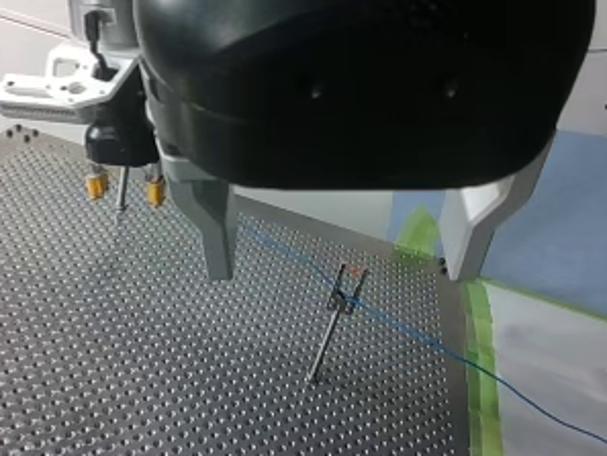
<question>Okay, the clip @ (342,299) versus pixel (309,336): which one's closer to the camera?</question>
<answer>clip @ (342,299)</answer>
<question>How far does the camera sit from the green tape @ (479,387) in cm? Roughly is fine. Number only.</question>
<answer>81</answer>
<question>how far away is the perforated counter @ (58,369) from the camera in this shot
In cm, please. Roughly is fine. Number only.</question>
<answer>65</answer>
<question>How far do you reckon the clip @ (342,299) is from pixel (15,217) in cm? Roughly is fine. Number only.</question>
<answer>48</answer>
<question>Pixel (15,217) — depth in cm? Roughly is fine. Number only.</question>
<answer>85</answer>
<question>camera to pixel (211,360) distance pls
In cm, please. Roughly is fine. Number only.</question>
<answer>72</answer>
